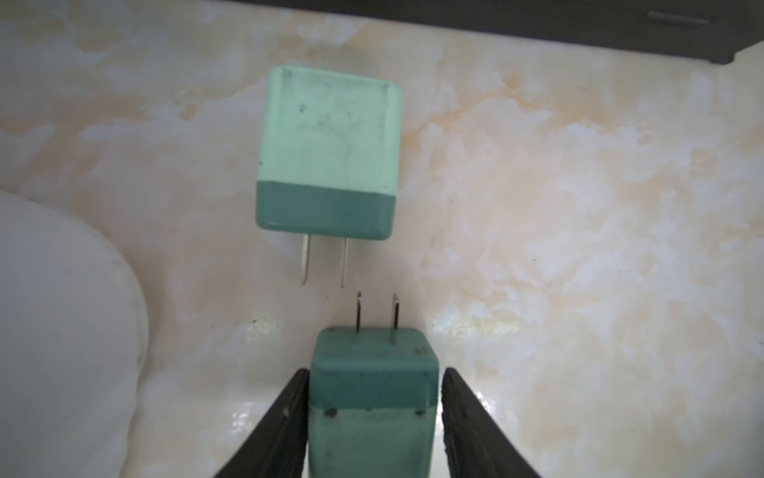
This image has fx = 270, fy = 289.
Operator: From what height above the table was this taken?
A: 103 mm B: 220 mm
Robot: A
